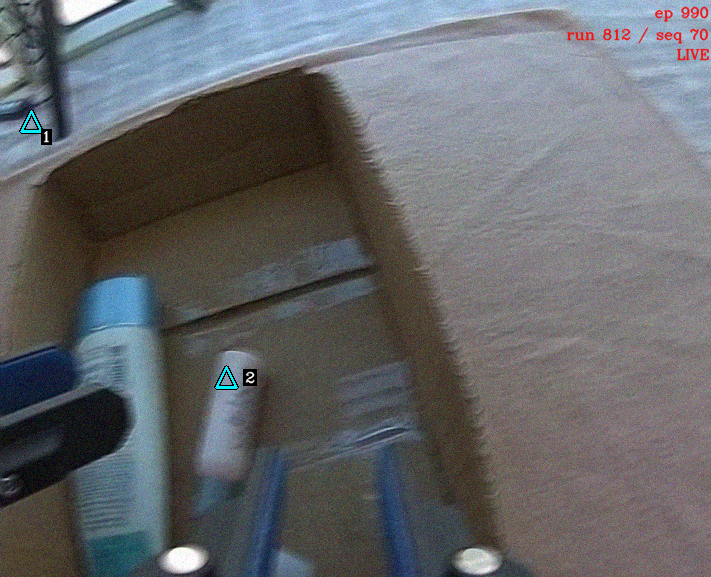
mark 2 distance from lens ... 207 mm
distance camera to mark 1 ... 407 mm
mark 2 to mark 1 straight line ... 379 mm
